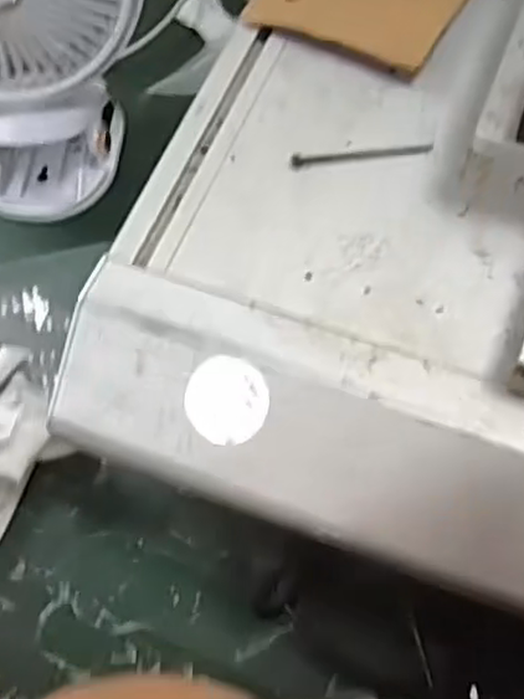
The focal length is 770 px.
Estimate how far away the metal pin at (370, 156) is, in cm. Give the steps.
Edge pixels: (290, 162), (433, 145)
True size ≈ 6.2 cm
Size in the image = √((433 - 290)² + (162 - 145)²) = 144 px
Depth = focal length × true size / size in the image = 770 × 6.2 / 144 = 33.2 cm
